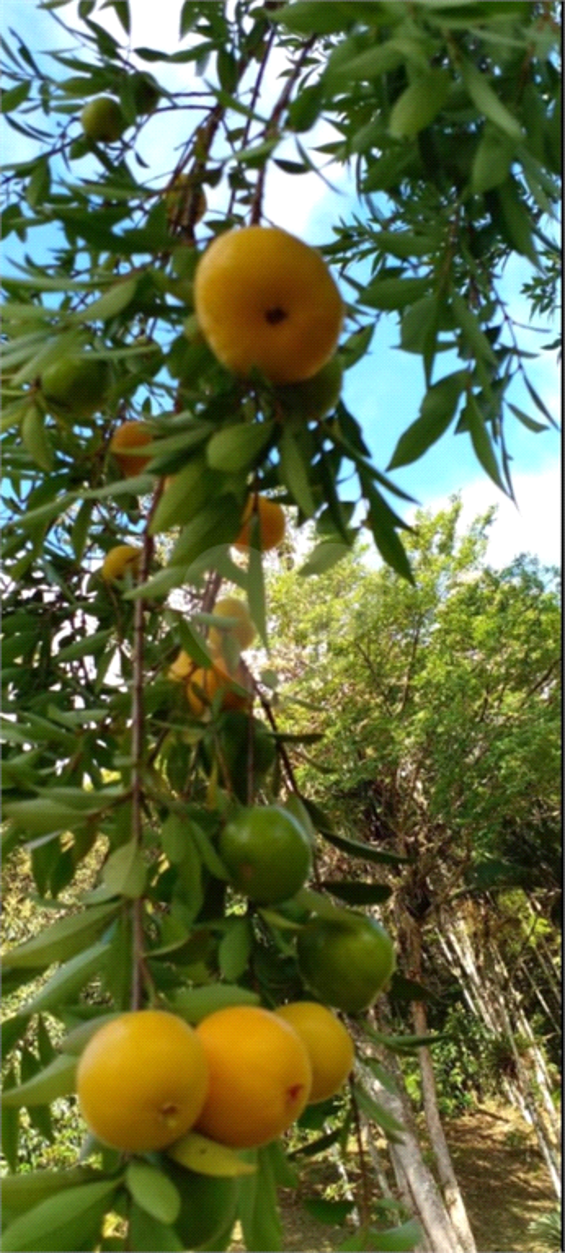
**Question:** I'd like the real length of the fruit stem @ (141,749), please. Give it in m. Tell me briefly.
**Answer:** Approximately 0.189 m.

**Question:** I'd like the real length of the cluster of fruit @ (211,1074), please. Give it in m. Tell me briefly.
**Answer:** Approximately 0.087 m.

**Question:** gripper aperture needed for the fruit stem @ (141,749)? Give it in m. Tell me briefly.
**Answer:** Just about 0.003 m.

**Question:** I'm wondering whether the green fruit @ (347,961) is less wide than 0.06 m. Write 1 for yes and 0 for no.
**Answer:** 1

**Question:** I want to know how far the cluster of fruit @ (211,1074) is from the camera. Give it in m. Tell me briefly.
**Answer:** 0.508 m from the camera.

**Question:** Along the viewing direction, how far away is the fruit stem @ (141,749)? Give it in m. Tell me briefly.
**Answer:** Roughly 0.570 m from the viewpoint.

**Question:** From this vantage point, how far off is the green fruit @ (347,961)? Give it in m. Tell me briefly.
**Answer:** Around 0.584 m.

